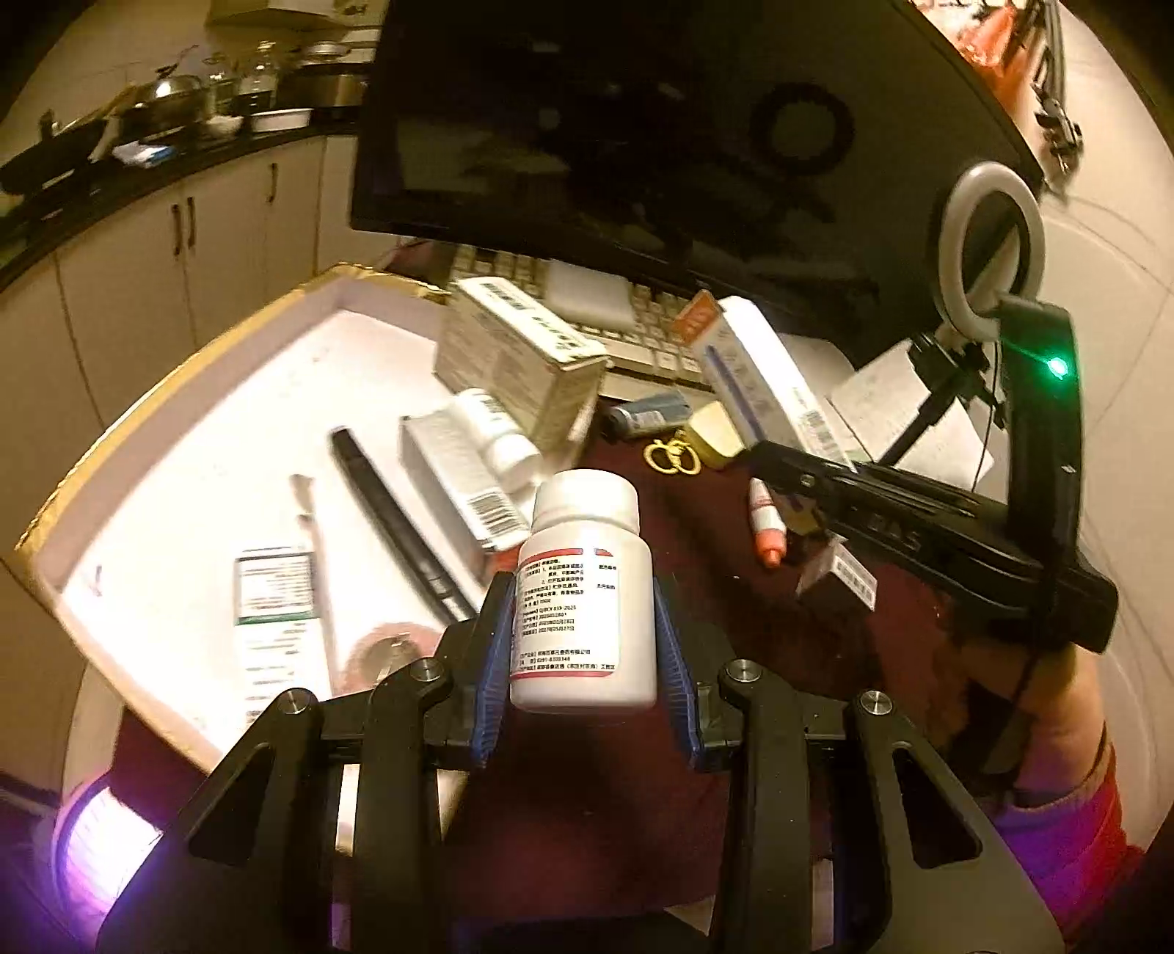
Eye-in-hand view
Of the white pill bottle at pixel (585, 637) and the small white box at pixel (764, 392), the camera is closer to the white pill bottle.
